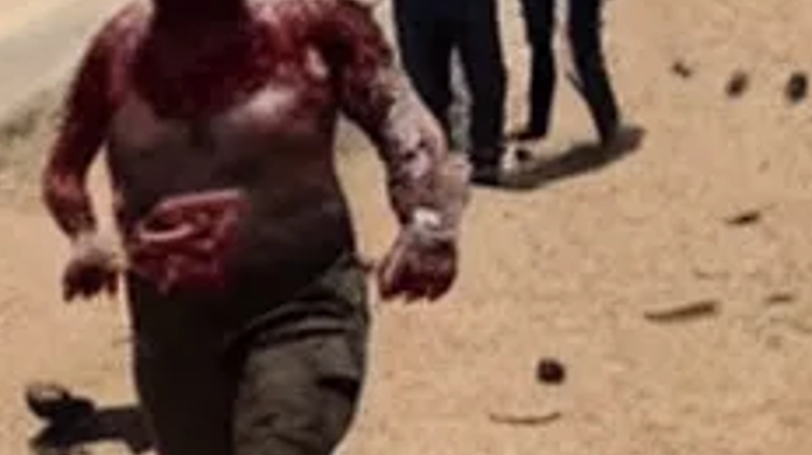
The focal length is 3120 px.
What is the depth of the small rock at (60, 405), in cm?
823.4
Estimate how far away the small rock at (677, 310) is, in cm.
866.4
